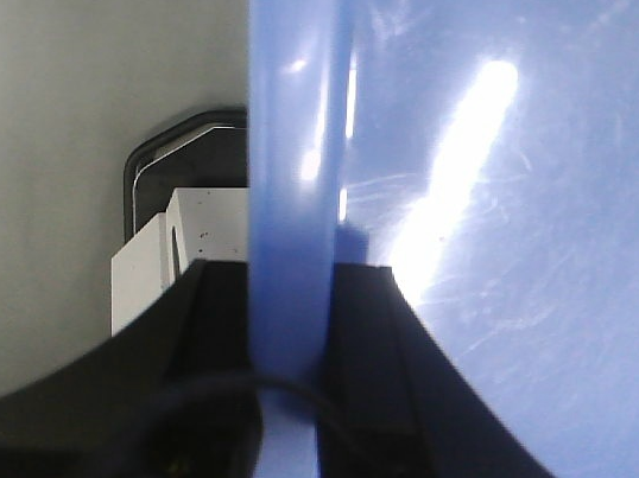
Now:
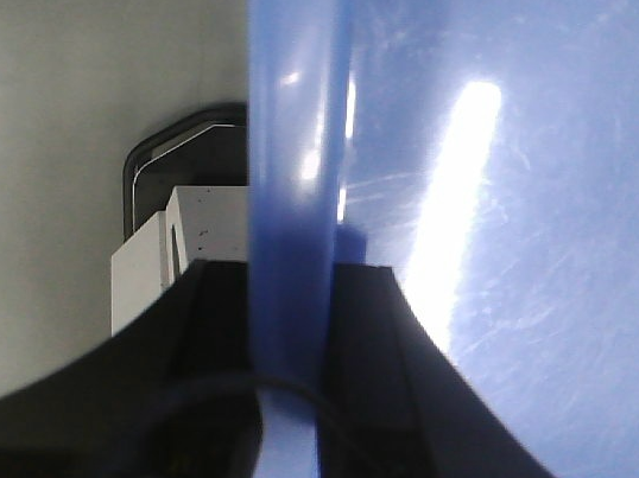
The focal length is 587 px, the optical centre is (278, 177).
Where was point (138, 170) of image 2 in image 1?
[138, 172]
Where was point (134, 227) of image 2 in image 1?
[135, 229]
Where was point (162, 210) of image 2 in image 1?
[162, 212]
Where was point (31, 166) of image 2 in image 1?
[31, 168]
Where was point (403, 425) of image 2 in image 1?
on the gripper
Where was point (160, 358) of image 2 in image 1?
on the gripper
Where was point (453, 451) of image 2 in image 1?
on the gripper
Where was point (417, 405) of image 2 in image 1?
on the gripper
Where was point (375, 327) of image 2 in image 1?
on the gripper
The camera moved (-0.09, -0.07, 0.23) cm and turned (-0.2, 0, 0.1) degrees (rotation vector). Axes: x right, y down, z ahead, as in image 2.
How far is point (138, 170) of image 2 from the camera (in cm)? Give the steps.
Same point in image 1: (138, 172)
Lens distortion: small
With the camera's turn undone = (138, 172) rotated by (0.2, 0, -0.1) degrees = (138, 170)
Shift in x = 138 - 138 = 0 px, too small to triangulate
Depth ≈ 97.4 cm
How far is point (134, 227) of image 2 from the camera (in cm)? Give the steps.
Same point in image 1: (135, 229)
Lens distortion: small
With the camera's turn undone = (135, 229) rotated by (0.2, 0, -0.1) degrees = (135, 227)
Shift in x = 135 - 134 = 1 px, too small to triangulate
Depth ≈ 100.4 cm
